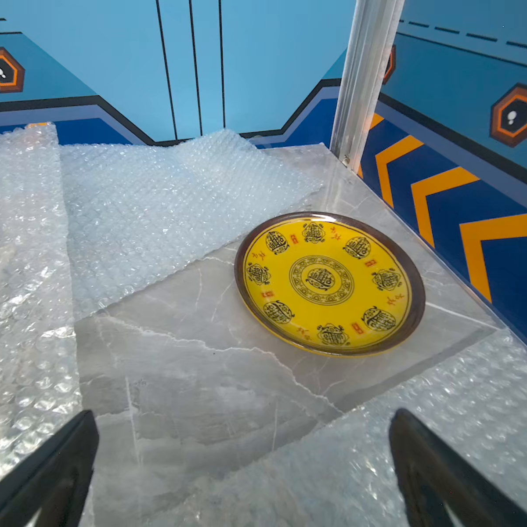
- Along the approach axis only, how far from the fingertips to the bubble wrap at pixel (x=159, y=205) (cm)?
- Approximately 23.0 cm.
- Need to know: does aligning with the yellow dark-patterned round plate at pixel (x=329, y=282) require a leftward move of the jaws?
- no
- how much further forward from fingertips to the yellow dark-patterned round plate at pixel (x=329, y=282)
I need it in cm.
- Still 16.0 cm.
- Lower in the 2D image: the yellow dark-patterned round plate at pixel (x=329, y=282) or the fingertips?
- The fingertips are lower in the 2D image.
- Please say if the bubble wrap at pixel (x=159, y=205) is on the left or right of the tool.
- I'm going with left.
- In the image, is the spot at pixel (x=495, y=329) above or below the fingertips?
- The spot at pixel (x=495, y=329) appears above the fingertips in the image.
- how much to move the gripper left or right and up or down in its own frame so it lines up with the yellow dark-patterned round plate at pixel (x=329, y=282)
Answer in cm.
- It's 7.3 cm right and 4.5 cm down in the gripper's frame.
